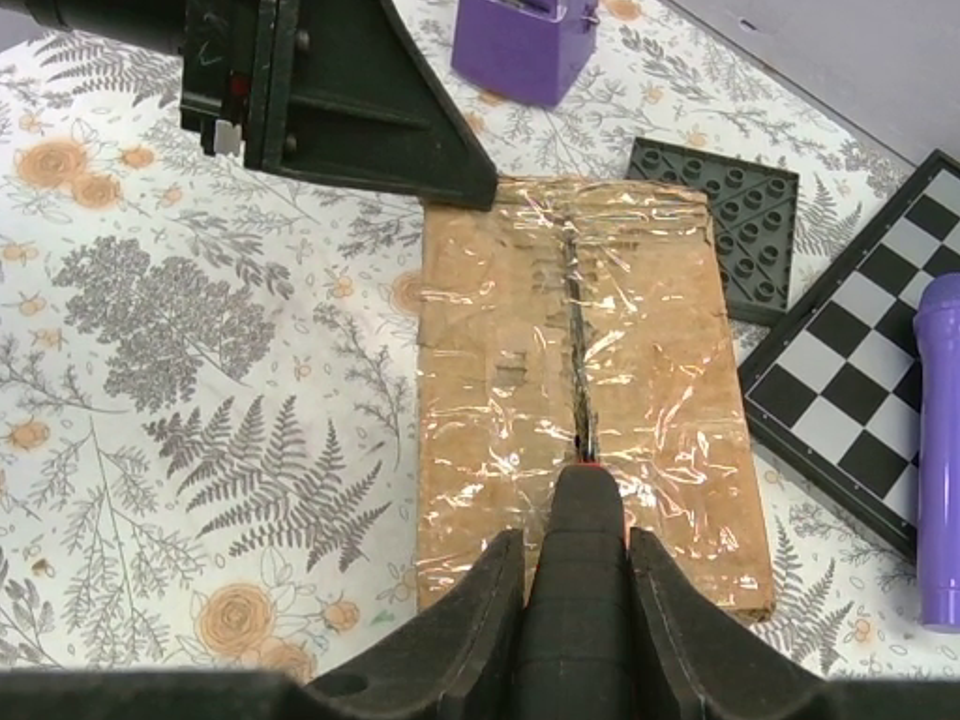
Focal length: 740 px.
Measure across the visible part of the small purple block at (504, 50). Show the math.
Actual span ~ 11.6 cm
Edge pixels: (452, 50), (593, 50)
Span in pixels = 593 - 452 = 141 px
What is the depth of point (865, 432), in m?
0.472
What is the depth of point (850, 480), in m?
0.458
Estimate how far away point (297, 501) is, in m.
0.436
